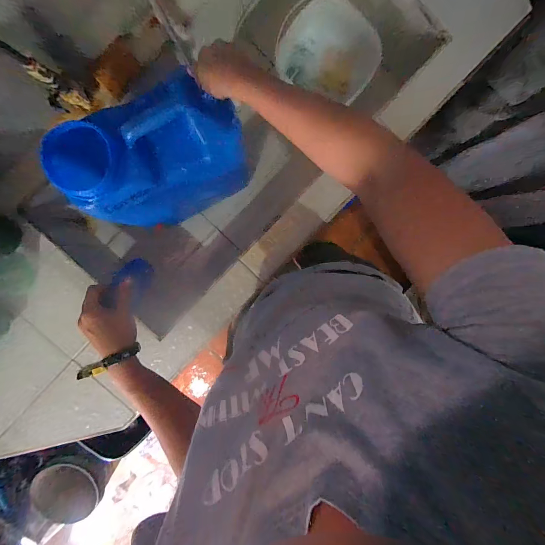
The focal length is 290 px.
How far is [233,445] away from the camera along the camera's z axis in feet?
0.817

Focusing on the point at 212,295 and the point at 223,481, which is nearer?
the point at 223,481

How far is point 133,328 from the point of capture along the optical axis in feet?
1.470

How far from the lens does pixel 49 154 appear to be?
0.454 m

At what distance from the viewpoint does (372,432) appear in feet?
0.616

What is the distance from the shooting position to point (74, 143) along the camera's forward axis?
1.530ft

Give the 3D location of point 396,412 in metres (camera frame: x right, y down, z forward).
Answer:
(0.078, 0.088, 0.185)

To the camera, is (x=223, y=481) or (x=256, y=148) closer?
(x=223, y=481)

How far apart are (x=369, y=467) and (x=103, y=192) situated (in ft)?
1.808

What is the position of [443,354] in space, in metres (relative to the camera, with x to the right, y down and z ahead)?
(0.102, 0.049, 0.176)

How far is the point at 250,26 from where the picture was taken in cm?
76.1

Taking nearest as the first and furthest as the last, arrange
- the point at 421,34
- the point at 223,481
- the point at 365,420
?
1. the point at 365,420
2. the point at 223,481
3. the point at 421,34

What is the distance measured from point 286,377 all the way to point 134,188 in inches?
17.66

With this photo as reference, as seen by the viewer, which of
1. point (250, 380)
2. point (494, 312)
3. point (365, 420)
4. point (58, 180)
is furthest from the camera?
point (58, 180)

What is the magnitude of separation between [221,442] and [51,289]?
67.2 centimetres

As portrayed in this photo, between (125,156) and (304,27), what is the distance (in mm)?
638

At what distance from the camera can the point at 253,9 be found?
0.737 metres

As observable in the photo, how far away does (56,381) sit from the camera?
29.13 inches

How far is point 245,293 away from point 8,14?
0.605 meters

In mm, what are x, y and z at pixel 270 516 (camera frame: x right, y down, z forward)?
(-1, 156, 189)

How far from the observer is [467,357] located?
0.165 meters

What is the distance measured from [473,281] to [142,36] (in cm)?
77.5

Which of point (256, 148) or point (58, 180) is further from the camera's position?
point (256, 148)
